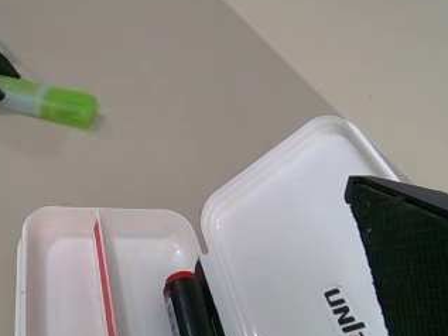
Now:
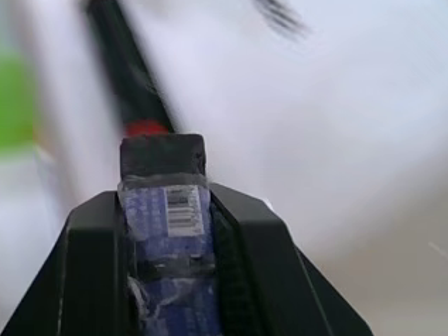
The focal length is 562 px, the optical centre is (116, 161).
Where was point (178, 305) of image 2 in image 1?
out of view
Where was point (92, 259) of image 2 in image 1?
on the gripper
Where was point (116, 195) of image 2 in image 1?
on the gripper
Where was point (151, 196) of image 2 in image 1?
out of view
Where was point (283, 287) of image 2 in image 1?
on the gripper
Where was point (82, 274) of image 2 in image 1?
on the gripper
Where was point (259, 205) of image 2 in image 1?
on the gripper
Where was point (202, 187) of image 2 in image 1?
out of view
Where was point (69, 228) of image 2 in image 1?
on the gripper
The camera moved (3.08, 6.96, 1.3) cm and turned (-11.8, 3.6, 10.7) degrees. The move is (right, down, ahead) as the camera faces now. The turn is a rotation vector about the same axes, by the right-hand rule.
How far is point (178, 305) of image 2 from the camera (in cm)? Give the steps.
In image 1: out of view, so can't triangulate
Depth ~ 7.5 cm
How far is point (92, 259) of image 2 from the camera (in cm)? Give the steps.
In image 1: it moves with the camera, so can't triangulate
Depth ~ 6.9 cm
